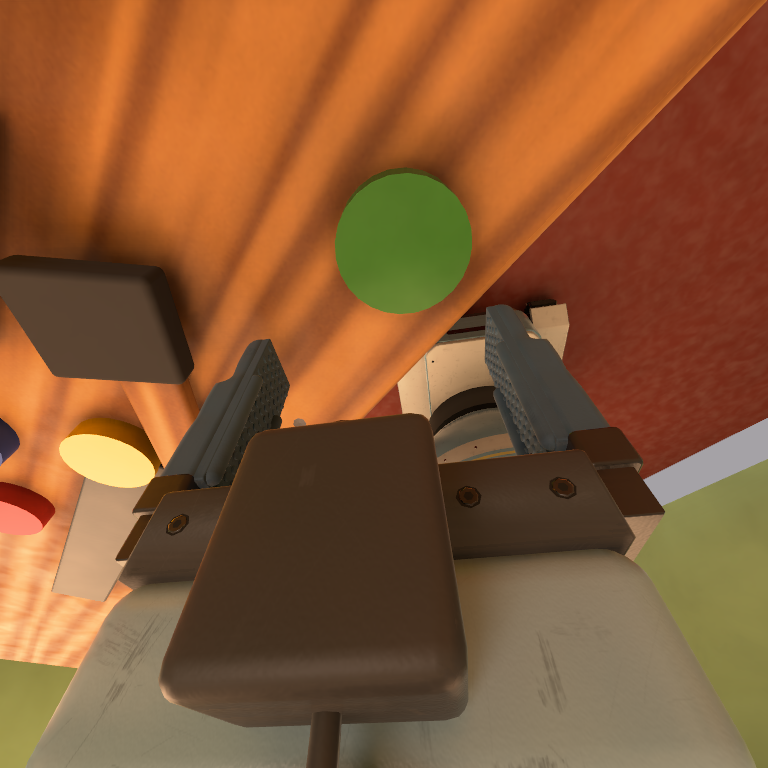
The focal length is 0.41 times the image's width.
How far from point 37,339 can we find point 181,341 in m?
0.052

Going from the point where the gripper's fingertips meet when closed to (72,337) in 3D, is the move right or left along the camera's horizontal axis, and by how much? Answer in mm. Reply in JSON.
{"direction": "left", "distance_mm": 122}

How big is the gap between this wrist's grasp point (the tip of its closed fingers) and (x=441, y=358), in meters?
0.883

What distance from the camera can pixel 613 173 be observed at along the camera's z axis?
0.903 metres

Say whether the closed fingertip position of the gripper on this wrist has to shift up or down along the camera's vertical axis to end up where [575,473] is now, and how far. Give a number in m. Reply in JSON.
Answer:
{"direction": "down", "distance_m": 0.034}

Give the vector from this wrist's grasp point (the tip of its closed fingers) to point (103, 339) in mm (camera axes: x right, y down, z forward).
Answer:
(-110, -2, -21)

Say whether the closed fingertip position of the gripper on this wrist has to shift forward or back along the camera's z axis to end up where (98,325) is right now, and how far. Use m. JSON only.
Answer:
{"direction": "back", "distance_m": 0.025}

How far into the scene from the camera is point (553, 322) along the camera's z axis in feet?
3.394

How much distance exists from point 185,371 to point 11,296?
0.061m

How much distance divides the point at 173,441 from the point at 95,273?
0.106 m

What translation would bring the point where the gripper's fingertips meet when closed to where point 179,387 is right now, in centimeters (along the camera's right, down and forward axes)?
(-10.2, 1.8, 1.7)

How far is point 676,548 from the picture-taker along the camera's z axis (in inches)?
70.56

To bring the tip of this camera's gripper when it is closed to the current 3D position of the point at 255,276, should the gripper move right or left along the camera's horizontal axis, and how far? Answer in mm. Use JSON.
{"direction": "left", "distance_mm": 54}

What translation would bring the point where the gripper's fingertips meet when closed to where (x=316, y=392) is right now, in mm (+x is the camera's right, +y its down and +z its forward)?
(-36, 21, 34)

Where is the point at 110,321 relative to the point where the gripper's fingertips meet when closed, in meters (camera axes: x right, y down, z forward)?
(-0.103, -0.008, -0.026)

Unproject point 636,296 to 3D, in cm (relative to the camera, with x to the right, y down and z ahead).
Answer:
(82.9, -28.7, 112.4)

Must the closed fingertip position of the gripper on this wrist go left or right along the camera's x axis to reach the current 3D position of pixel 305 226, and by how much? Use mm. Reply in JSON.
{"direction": "left", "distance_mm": 30}

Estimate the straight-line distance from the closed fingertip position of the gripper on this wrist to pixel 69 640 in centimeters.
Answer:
65.6

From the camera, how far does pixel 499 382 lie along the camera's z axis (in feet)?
0.452

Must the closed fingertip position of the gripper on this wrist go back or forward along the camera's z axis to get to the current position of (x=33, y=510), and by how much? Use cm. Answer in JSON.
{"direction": "forward", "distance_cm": 8.9}
